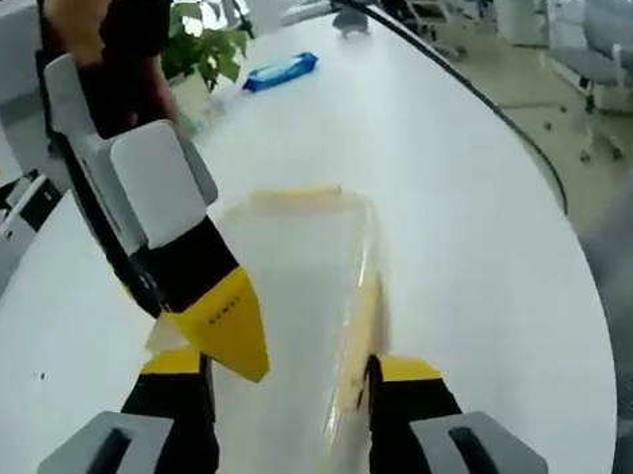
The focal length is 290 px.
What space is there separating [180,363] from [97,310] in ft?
0.97

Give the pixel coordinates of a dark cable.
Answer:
[457, 77]

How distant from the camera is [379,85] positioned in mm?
415

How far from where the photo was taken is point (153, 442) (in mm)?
45

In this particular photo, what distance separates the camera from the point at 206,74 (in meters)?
0.52

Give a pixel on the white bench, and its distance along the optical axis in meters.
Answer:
(453, 206), 0.224 meters

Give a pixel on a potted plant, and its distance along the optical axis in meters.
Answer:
(206, 39), 0.458 meters

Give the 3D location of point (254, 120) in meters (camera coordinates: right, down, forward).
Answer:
(-0.107, -0.206, 0.466)

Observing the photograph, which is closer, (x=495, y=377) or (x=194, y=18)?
(x=495, y=377)

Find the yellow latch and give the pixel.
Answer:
[366, 321]

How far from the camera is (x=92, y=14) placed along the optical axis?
0.164 feet

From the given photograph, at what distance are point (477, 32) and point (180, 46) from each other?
3.75m

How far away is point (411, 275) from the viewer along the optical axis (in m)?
0.20

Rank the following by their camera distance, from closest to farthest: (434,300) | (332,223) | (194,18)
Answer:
(434,300) → (332,223) → (194,18)

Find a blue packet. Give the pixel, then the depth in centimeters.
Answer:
(281, 69), 56.9 centimeters

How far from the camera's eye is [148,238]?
0.07 metres

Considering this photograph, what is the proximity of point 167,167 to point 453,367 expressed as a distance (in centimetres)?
17.9

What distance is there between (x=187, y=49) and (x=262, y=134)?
0.906 ft

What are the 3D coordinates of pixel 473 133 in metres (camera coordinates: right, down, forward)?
(0.183, -0.113, 0.274)

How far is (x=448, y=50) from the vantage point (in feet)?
7.01

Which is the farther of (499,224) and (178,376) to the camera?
(499,224)

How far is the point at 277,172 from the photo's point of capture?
33.3cm

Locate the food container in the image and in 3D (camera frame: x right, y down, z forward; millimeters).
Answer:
(299, 341), at (-11, 74, 192)
